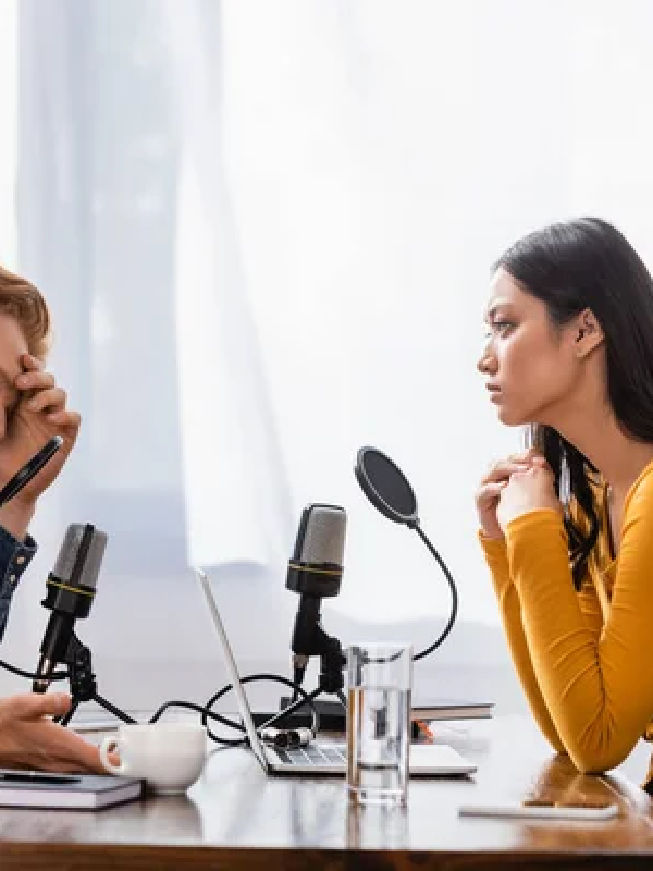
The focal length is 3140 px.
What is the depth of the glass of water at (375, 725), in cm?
307.8
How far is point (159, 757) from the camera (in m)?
3.080
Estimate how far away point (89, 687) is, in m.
3.504
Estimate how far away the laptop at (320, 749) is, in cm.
330.3
